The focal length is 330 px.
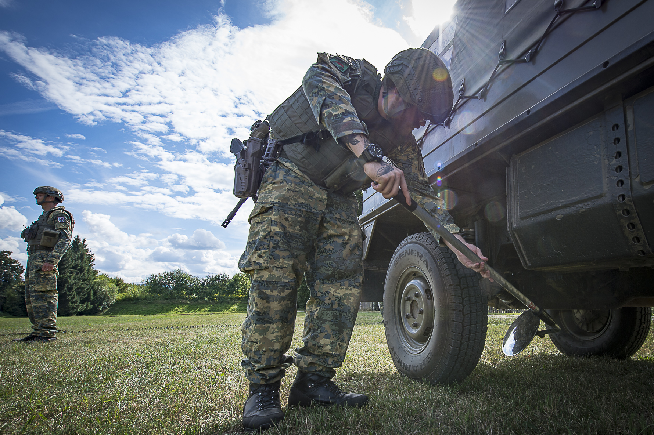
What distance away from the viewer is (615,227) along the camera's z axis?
1186 mm

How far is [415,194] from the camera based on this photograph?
6.59 feet

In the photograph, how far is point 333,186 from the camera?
71.9 inches

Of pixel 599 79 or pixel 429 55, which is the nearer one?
pixel 599 79

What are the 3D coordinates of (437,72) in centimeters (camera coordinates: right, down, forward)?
(62, -82, 187)

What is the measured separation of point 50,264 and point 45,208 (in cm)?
102

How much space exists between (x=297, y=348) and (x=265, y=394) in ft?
0.95

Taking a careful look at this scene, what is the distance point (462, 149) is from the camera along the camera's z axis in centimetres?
190

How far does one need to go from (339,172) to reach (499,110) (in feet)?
2.81

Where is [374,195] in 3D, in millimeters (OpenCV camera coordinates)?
(415, -192, 2913)

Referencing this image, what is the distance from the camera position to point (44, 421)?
4.47 feet

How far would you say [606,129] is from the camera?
47.3 inches

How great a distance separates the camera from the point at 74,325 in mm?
7631

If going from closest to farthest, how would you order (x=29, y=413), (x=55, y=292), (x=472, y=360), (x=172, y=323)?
(x=29, y=413), (x=472, y=360), (x=55, y=292), (x=172, y=323)

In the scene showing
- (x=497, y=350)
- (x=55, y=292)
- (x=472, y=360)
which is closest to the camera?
(x=472, y=360)

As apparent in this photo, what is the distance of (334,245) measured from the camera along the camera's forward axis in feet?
5.85

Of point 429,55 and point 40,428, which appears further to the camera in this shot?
point 429,55

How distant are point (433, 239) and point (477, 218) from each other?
1.11 feet

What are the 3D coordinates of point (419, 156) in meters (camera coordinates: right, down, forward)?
(0.60, -0.39, 2.12)

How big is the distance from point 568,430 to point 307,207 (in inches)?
53.7

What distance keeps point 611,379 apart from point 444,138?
5.70 ft

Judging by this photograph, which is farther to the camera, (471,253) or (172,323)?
(172,323)

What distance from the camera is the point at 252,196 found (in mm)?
2019
